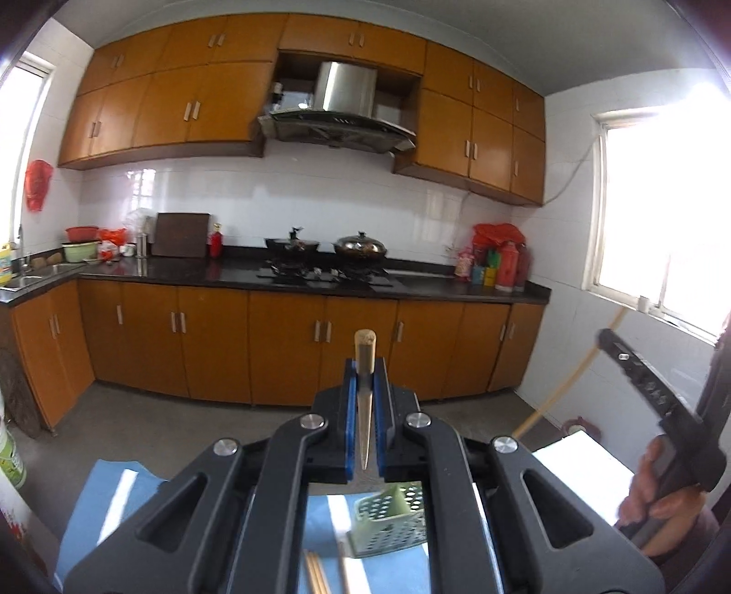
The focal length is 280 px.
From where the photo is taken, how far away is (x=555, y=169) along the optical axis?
156.7 centimetres

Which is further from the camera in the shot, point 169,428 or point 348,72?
point 348,72

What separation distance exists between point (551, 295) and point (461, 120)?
1333 millimetres

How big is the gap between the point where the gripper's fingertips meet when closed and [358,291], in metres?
1.24

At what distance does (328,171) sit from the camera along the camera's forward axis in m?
1.70

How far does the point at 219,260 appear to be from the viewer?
1.57 meters

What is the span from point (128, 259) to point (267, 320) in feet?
3.69

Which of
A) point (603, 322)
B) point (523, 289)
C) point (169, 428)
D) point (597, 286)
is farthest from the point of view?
point (523, 289)

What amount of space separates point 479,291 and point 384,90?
155.4 centimetres

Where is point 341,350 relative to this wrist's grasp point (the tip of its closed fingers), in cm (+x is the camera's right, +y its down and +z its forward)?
(-12.3, 23.4, 130.4)

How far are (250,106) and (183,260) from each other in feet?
3.27

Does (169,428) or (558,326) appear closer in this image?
(169,428)

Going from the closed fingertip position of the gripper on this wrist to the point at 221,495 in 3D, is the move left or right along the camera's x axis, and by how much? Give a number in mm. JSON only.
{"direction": "left", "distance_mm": 32}

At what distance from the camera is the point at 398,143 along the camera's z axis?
4.842 feet

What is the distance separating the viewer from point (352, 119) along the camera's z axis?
4.018 feet

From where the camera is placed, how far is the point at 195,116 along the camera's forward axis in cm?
108.7

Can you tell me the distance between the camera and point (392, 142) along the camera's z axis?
1.47 meters

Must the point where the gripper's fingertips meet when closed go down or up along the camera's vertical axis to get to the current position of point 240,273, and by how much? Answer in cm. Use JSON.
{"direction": "up", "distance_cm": 16.6}

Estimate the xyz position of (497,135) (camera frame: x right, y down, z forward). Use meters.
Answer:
(0.893, -1.097, 1.509)

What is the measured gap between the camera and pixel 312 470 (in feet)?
0.21

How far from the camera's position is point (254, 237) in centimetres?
169.7

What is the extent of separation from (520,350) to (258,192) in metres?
2.08

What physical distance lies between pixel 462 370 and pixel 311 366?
93.3 cm

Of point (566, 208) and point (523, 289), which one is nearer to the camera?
point (566, 208)

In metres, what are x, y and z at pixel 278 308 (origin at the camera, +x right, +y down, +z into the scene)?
(-0.412, 0.050, 1.297)

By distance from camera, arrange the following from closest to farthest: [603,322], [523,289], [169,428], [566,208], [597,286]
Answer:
[169,428] < [603,322] < [597,286] < [566,208] < [523,289]

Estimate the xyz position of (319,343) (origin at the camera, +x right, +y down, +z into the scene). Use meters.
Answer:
(-0.229, 0.231, 1.396)
